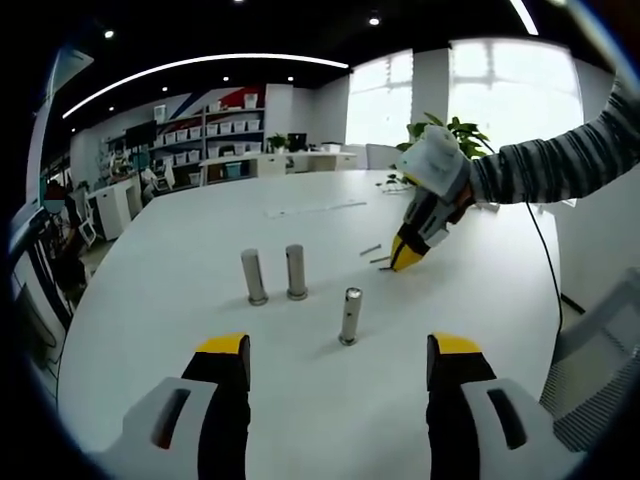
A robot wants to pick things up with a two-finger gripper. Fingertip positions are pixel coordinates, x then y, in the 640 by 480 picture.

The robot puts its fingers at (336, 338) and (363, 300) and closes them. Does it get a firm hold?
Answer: Yes

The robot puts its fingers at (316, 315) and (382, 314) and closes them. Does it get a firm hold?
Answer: Yes

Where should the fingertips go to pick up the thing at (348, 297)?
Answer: [[333, 321], [365, 314]]

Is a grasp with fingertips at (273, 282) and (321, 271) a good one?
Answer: Yes

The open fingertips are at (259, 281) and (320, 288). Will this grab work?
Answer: No

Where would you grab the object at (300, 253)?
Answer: [[275, 274], [316, 270]]

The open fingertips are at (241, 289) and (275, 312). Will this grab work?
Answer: No

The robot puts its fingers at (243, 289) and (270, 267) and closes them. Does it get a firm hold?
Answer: Yes

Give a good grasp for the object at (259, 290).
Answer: [[235, 280], [271, 274]]

